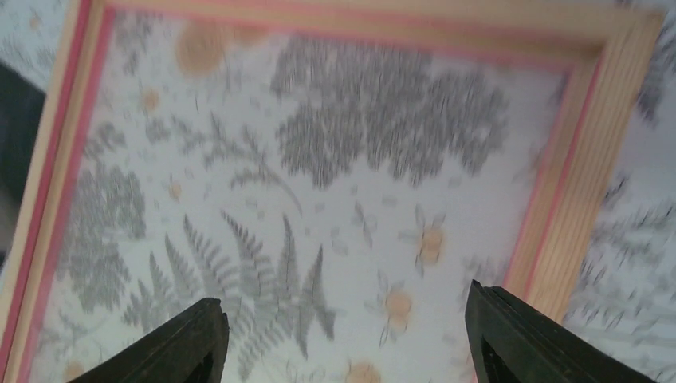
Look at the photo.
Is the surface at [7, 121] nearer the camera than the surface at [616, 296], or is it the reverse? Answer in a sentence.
Measured from the camera, the closer of the surface at [7, 121] and the surface at [616, 296] is the surface at [616, 296].
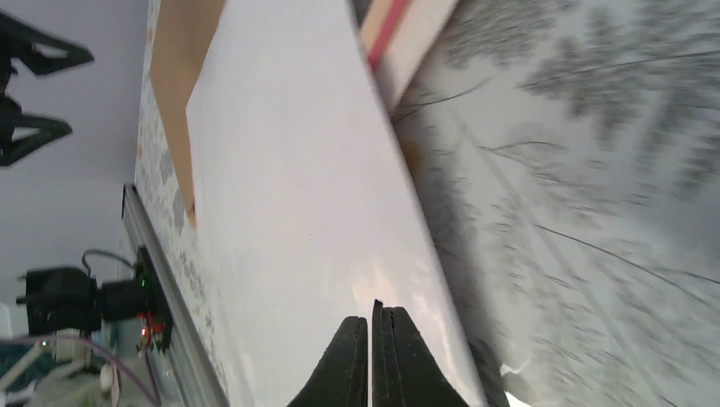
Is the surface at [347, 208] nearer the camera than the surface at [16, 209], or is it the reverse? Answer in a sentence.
Measured from the camera, the closer of the surface at [347, 208] and the surface at [16, 209] is the surface at [347, 208].
